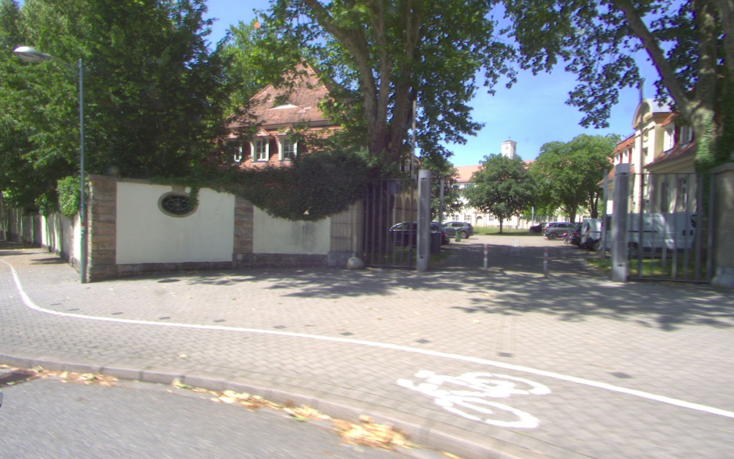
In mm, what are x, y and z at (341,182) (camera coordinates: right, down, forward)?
(-800, -1438, 12964)

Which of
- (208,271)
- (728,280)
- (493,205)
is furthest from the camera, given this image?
(493,205)

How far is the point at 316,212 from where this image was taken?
13.5 meters

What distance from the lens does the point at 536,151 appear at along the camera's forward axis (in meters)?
58.5

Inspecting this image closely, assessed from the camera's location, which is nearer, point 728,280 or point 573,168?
point 728,280

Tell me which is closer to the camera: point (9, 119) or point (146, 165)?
point (146, 165)

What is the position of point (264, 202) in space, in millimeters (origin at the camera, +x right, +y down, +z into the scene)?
(-3371, -847, 13516)

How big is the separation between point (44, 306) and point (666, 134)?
31.6 metres

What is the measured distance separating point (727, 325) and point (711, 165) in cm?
872

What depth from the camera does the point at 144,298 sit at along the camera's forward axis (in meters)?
8.28

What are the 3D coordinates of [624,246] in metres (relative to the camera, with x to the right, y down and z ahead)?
(6.74, 0.42, 10.76)

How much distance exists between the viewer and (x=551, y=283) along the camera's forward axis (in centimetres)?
1059

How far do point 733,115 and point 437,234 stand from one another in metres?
10.2

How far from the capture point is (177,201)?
15048 mm

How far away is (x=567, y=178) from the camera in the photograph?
52.9 metres

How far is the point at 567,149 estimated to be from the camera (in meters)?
55.0

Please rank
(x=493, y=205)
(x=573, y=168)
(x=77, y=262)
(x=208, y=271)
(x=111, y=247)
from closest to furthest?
(x=111, y=247) → (x=208, y=271) → (x=77, y=262) → (x=493, y=205) → (x=573, y=168)

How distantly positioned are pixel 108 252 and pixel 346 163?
7.20 metres

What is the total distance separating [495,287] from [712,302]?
13.4ft

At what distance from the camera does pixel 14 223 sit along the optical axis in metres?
52.1

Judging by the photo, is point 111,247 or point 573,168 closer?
point 111,247

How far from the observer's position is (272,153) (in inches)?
1049

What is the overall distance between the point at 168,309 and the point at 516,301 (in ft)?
21.2
